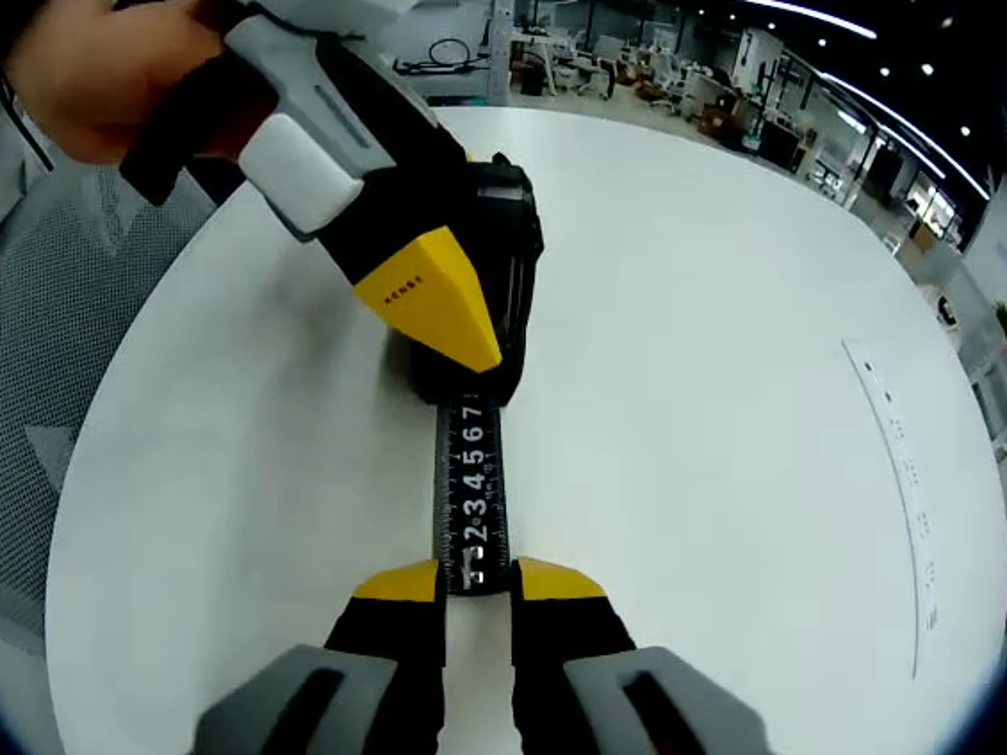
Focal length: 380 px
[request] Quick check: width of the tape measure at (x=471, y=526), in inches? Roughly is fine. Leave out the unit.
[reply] 1
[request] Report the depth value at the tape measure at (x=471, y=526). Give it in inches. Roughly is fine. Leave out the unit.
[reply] 5
